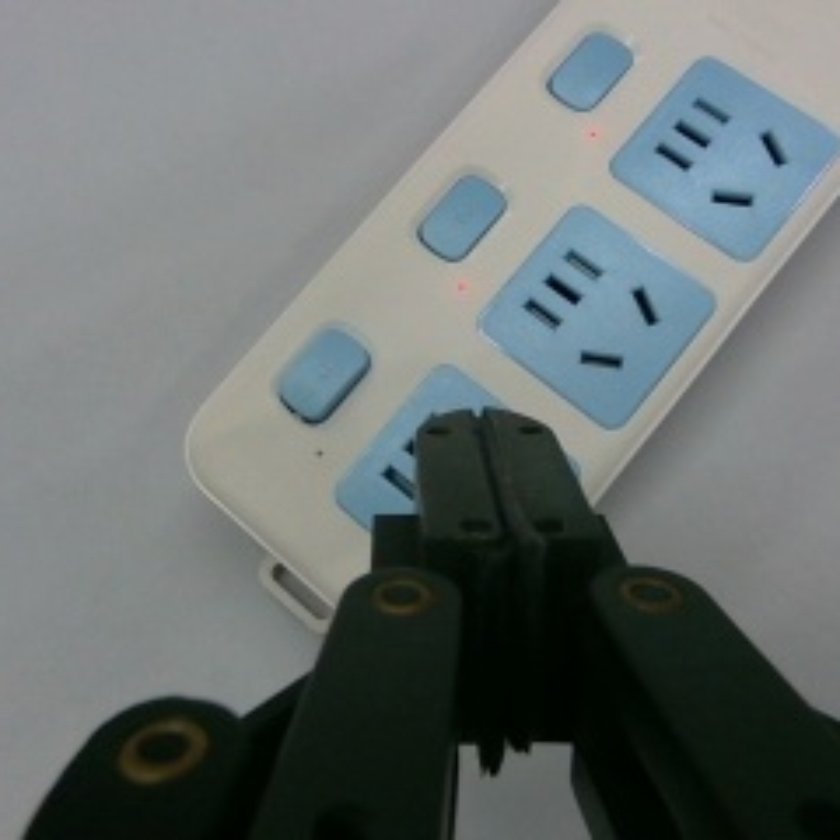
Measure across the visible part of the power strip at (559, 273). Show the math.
True size ≈ 7.0 cm
Edges: (425, 155), (685, 384)
Size in the image = √((685 - 425)² + (384 - 155)²) = 346 px
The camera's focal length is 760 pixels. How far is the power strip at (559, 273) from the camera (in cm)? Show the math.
Distance from the camera = focal length × true size / size in the image = 760 × 7.0 / 346 = 15.4 cm
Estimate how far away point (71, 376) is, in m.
0.186
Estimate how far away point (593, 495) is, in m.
0.141
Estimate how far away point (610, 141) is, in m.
0.155
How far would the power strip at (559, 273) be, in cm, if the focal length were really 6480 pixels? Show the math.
Distance from the camera = focal length × true size / size in the image = 6480 × 7.0 / 346 = 131.1 cm
